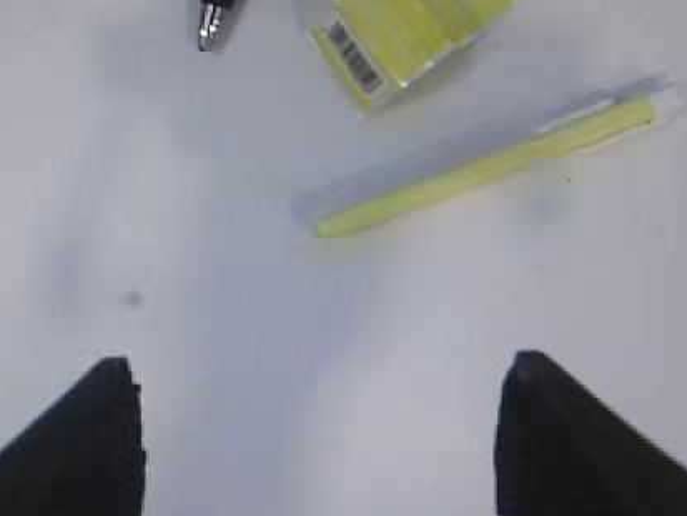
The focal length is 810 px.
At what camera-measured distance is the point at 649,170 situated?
0.912 feet

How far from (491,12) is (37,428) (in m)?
0.23

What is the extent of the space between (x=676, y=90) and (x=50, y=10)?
0.713ft

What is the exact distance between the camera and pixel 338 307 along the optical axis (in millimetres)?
289

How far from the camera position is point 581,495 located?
0.09 metres

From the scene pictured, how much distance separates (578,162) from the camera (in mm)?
279

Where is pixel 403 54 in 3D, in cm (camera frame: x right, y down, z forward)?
(1.9, -6.5, 25.9)

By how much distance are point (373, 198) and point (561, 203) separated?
0.212 ft

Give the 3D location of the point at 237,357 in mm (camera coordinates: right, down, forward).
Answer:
(-38, 35, 294)

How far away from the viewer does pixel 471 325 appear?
0.942 feet

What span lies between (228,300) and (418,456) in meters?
0.09

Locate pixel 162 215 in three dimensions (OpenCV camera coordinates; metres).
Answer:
(-0.065, -0.015, 0.290)

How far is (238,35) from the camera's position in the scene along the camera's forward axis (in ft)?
0.93

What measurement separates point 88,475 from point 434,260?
0.661 feet

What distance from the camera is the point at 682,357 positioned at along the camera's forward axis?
28.4 centimetres

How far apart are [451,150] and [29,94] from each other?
0.15m

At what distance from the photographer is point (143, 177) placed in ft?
0.95

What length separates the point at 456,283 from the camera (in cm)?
28.6
